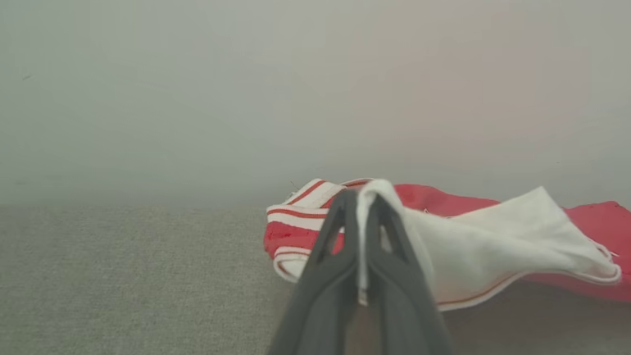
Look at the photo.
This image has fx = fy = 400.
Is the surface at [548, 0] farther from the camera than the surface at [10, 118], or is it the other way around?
surface at [10, 118]
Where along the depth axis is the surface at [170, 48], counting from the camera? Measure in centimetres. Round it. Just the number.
46
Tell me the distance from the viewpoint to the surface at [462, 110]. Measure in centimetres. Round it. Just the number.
49
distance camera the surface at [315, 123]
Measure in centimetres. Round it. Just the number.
50
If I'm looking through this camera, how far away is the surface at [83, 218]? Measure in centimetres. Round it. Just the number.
36
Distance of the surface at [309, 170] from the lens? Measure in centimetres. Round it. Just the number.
54
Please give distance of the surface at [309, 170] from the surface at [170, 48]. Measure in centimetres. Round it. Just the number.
21
